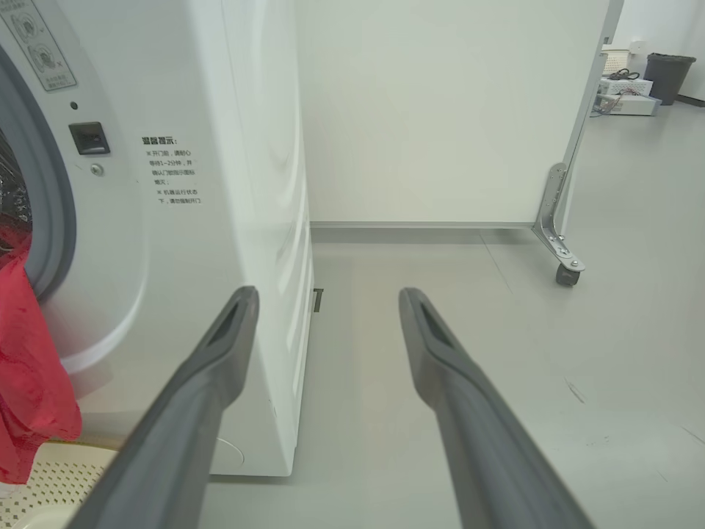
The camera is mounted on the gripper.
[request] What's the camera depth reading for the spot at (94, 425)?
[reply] About 37.3 centimeters.
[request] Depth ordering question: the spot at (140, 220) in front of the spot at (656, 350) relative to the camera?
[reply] yes
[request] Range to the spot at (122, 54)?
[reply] Looks like 19.5 centimeters.
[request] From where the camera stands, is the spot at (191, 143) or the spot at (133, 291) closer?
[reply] It looks like the spot at (191, 143) is nearer.
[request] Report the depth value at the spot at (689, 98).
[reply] It's roughly 338.3 centimeters from the lens.
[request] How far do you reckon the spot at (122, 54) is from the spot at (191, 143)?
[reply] Best guess: 5.7 centimeters.
